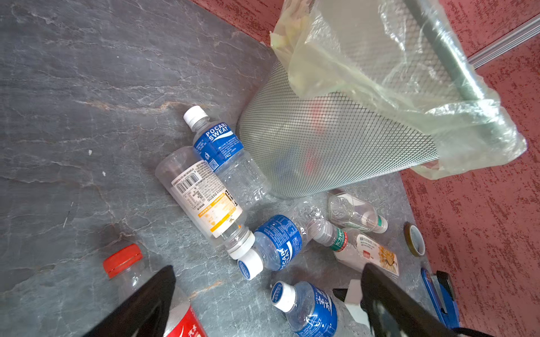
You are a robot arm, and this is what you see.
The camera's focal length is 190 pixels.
Were the photo printed and hung upside down on a wall, which of the blue-labelled bottle at (218, 145) or the red cap at (126, 256) would be seen nearer the floor? the blue-labelled bottle
Holding the red cap at (126, 256) still, which way must the gripper be shifted, left or right as the camera sees it, to end up at the red cap at (126, 256)? left
